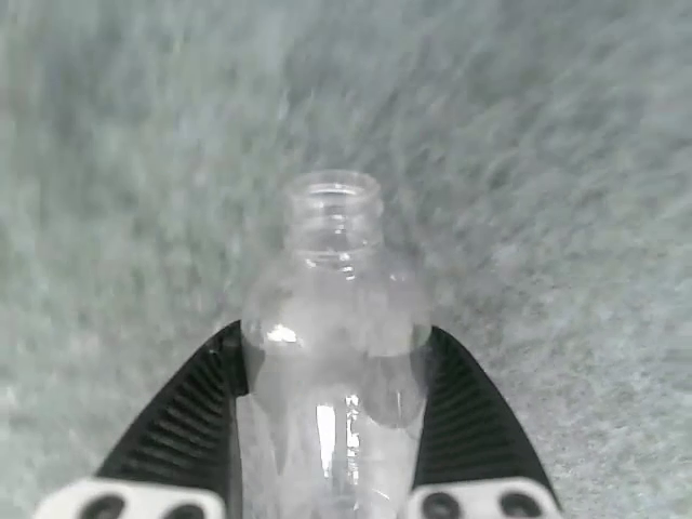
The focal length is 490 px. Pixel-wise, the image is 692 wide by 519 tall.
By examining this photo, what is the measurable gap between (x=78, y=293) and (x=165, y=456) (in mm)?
78

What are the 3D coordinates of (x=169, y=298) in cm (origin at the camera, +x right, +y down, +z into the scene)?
(-5.4, 1.1, 14.2)

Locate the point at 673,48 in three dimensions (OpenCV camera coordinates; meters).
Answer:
(0.076, -0.051, 0.117)

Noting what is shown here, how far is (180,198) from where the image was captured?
5.17 inches

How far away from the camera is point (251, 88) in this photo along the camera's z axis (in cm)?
12.1

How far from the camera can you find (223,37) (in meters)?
0.12

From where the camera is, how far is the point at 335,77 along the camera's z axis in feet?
0.39

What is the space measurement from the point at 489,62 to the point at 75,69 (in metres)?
0.10

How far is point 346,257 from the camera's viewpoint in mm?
124

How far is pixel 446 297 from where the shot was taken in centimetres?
14.2

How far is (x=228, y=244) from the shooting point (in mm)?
136

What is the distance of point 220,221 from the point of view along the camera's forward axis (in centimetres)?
13.4

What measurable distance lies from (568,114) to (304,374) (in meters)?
0.09

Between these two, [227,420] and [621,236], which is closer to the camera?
[227,420]

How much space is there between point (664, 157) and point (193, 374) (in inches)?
5.04

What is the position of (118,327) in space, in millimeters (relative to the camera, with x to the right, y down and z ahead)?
(-70, 20, 145)

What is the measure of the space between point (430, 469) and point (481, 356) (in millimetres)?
68

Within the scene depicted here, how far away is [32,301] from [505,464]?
135 millimetres

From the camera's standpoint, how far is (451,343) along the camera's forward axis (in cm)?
12.2
